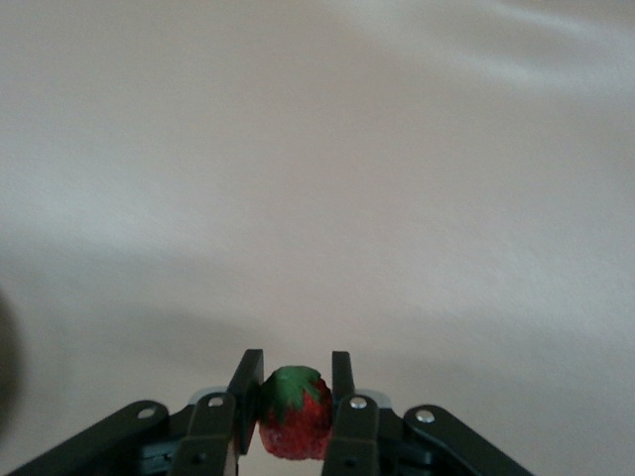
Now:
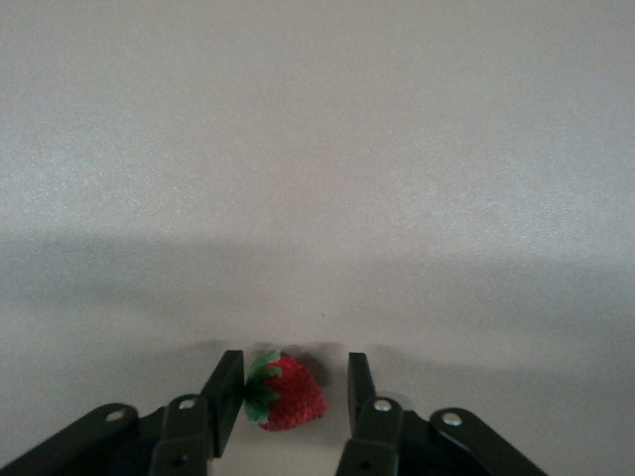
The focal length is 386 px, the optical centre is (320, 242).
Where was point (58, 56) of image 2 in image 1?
[286, 274]
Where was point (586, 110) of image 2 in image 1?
[593, 343]
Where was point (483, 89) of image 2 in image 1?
[533, 323]
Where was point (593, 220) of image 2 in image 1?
[594, 411]
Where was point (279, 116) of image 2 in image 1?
[411, 326]
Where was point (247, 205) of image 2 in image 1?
[387, 377]
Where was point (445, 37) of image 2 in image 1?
[513, 290]
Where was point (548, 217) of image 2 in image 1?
[565, 406]
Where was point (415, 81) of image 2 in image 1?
[493, 314]
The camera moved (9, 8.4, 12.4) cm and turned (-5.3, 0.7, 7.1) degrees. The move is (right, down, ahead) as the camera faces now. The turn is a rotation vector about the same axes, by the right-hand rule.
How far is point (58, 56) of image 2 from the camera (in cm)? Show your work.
Match in image 1: (286, 274)
Lens distortion: small
Without the rotation = (286, 274) rotated by (5.3, -0.7, -7.1) degrees = (283, 243)
Shift in x = 283 - 58 = 225 px
Pixels from centre = 283 - 320 = -37 px
Depth = (focal length × move right - pixels from centre × move ahead) / shift = (386 × 9 - (-37) × 12.4) / 225 = (3474 - (-458.8)) / 225 = 3932.8 / 225 = 17.5 cm
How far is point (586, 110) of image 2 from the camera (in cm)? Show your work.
Match in image 1: (593, 343)
Lens distortion: small
Without the rotation = (593, 343) rotated by (5.3, -0.7, -7.1) degrees = (590, 272)
Shift in y = 272 - 110 = 162 px
Pixels from centre = 272 - 242 = 30 px
Depth = (focal length × move down - pixels from centre × move ahead) / shift = (386 × 8.4 - 30 × 12.4) / 162 = (3242.4 - 372) / 162 = 2870.4 / 162 = 17.7 cm
